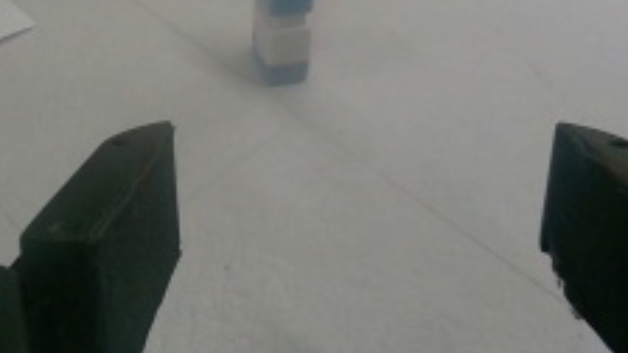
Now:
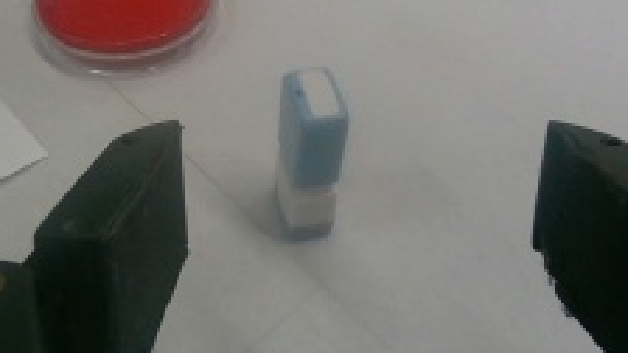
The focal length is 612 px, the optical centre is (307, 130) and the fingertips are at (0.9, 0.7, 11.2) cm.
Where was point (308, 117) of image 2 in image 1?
out of view
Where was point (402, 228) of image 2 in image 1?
[374, 75]
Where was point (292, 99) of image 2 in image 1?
out of view
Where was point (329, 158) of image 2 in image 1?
out of view
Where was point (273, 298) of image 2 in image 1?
[255, 126]
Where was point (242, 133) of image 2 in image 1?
[220, 8]
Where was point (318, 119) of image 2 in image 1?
out of view
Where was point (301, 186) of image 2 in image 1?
[276, 14]
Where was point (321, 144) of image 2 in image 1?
out of view
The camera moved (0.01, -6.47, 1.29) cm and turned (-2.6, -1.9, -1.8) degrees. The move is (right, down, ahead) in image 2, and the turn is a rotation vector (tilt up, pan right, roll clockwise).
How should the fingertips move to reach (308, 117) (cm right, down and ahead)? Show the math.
Same point in image 1: out of view, so can't triangulate
Depth by eye ≈ 16.7 cm
Right of the camera = (x - centre x) · depth / focal length = (308 - 307) · 16.7 / 612 = 0.0 cm
Down from the camera = (y - centre y) · depth / focal length = (117 - 130) · 16.7 / 612 = -0.4 cm
From the fingertips = (right, down, depth) - fingertips = (0.0, -0.4, 16.7) - (0.9, 0.7, 11.2) = (-0.9, -1.1, 5.5) cm
Between the fingers? no
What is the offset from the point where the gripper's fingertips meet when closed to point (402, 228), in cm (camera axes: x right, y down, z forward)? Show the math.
Same point in image 1: (374, 75)
Lens distortion: small
With the camera's turn undone = (374, 75) rotated by (2.6, 1.9, 1.8) degrees = (397, 49)
Parallax in y = 49 - 228 = -179 px
Pixels from centre = 49 - 130 = -81 px
Depth = (focal length · move down - pixels from centre · move ahead) / parallax = (612 · (-6.47) - (-81) · 1.29) / (-179) = (-3959.64 - (-104.49)) / (-179) = -3855.15 / (-179) = 21.5 cm
Right of the camera = (x - centre x) · depth / focal length = (402 - 307) · 21.5 / 612 = 3.3 cm
Down from the camera = (y - centre y) · depth / focal length = (228 - 130) · 21.5 / 612 = 3.4 cm
From the fingertips = (right, down, depth) - fingertips = (3.3, 3.4, 21.5) - (0.9, 0.7, 11.2) = (2.4, 2.7, 10.3) cm
Between the fingers? no
